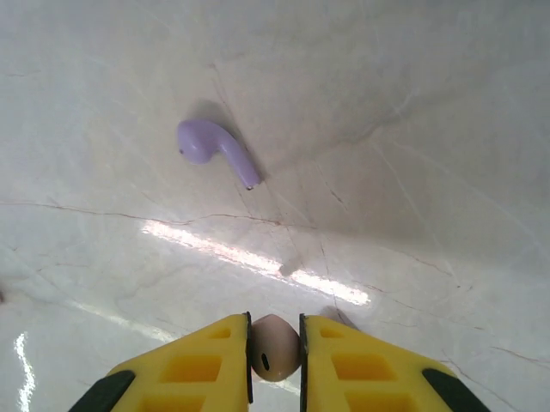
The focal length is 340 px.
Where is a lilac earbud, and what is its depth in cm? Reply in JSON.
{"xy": [198, 139], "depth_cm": 11.0}
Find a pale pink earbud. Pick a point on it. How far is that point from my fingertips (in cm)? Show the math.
Where the fingertips would meet: pixel (276, 334), depth ≈ 9.3 cm
Pale pink earbud: pixel (275, 350), depth ≈ 8.2 cm
Forward = object depth - fingertip depth = 8.2 - 9.3 = -1.1 cm
Right of the fingertips ≈ 0.0 cm
Down from the fingertips ≈ 0.0 cm
Distance = √(forward² + right² + down²) = √((-1.1)² + 0.0² + 0.0²) = 1.1 cm
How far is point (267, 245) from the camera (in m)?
0.127
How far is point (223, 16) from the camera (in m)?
0.106
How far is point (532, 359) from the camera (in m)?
0.117
